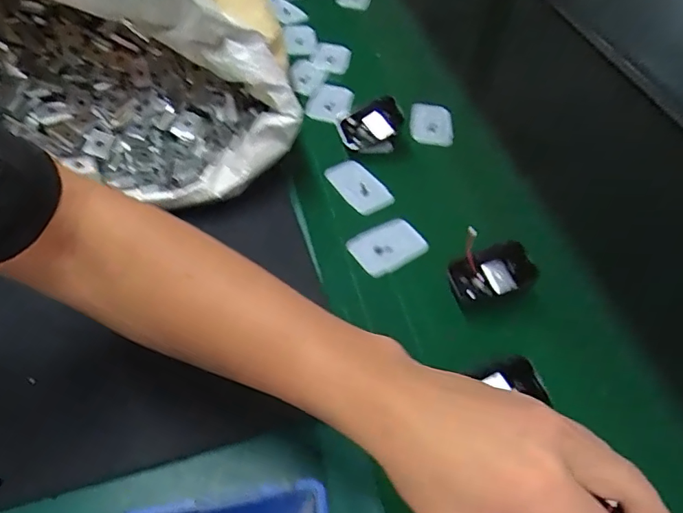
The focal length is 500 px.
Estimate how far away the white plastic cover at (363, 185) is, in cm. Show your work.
Opposite edges: (336, 164), (381, 209)
Physical size: about 6.6 cm
Size in pixels = sqrt((381 - 336)^2 + (209 - 164)^2) = 64 px
Distance from the camera = focal length * physical size / size in pixels = 500 * 6.6 / 64 = 51.6 cm
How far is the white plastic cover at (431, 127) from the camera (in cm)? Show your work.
Opposite edges: (409, 124), (452, 124)
Physical size: about 5.2 cm
Size in pixels = 452 - 409 = 43 px
Distance from the camera = focal length * physical size / size in pixels = 500 * 5.2 / 43 = 60.5 cm
